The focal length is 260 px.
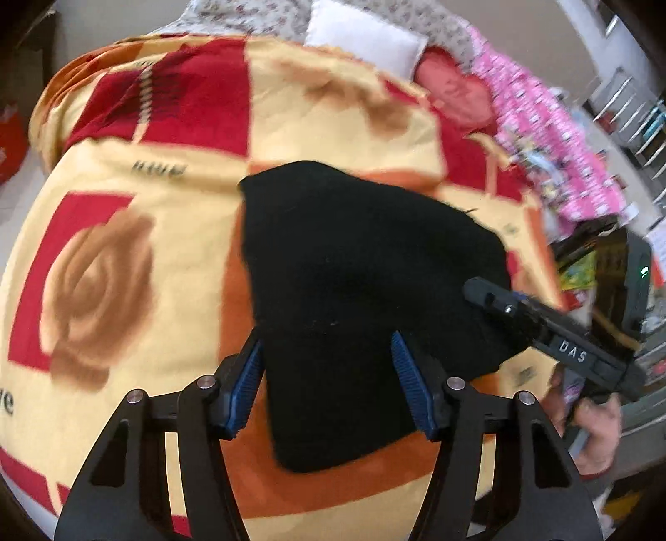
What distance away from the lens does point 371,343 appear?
0.12 m

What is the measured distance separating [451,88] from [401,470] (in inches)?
40.60

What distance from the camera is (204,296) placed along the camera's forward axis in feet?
0.50

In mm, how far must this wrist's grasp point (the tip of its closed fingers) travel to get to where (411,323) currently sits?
48

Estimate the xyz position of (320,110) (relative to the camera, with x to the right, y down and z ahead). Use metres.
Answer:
(-0.011, -0.179, 0.243)

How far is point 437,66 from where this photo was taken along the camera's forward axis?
2.140ft

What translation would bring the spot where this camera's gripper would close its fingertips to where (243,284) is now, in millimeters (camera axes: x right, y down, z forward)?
(-58, -26, 36)

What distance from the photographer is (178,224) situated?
16.6cm

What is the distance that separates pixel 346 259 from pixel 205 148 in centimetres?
19.3

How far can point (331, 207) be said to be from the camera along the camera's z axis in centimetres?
12.9

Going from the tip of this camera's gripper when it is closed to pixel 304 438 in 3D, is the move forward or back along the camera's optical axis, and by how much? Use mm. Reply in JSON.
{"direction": "back", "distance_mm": 24}

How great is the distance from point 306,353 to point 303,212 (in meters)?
0.07

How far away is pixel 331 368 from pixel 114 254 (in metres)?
0.17

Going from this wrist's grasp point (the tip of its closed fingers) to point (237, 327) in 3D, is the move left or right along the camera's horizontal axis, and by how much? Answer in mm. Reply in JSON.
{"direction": "left", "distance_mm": 58}

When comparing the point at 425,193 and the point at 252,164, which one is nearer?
the point at 252,164

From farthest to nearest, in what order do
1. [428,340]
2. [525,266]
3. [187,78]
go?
[525,266]
[187,78]
[428,340]

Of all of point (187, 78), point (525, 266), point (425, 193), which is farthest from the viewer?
point (525, 266)

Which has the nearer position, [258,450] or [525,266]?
[258,450]

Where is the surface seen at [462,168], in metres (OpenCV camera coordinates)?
(0.201, -0.158, 0.329)

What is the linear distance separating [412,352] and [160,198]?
0.676ft

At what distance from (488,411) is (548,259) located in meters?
0.53

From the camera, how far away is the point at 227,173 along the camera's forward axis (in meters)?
0.20

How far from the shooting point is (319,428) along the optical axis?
10.9 cm

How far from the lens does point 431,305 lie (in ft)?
0.49

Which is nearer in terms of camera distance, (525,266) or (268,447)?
(268,447)

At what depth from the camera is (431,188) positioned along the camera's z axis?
0.30 meters

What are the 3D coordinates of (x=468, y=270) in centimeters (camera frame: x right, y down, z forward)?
(10.2, -0.1, 17.0)
